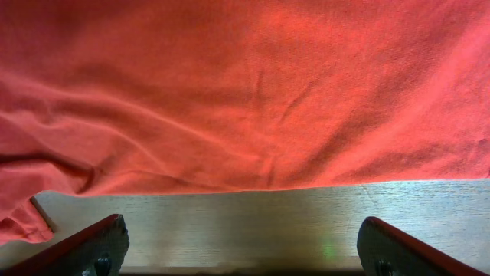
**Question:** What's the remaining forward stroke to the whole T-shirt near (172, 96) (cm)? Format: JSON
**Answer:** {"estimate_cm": 10.4}

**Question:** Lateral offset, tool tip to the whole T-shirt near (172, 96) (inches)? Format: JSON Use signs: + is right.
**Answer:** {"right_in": -2.0}

